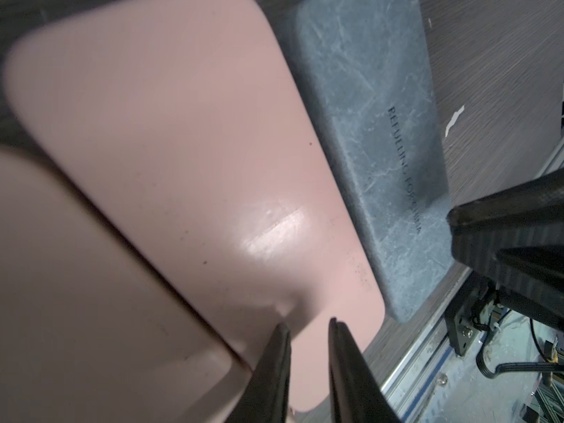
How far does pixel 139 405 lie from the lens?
7.5 centimetres

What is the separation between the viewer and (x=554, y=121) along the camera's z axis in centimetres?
29.1

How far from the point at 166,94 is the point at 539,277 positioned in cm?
13.0

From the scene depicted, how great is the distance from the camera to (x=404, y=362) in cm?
20.5

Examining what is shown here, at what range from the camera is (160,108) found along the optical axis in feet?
0.206

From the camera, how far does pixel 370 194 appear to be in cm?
9.9

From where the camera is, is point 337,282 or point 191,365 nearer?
point 191,365

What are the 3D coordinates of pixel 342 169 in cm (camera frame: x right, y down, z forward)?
(2.5, -1.6, 9.2)

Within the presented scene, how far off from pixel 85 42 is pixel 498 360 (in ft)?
1.689

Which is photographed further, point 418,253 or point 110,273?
point 418,253

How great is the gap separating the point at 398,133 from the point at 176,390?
12.1 cm

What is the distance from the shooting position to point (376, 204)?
102 mm

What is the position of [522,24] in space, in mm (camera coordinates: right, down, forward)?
(238, -174, 203)

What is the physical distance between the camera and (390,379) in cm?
19.9

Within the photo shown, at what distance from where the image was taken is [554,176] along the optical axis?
7.2 cm

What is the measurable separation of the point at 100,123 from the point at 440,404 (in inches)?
14.49

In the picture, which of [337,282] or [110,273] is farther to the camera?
[337,282]

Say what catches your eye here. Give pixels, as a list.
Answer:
- pink glasses case (182, 165)
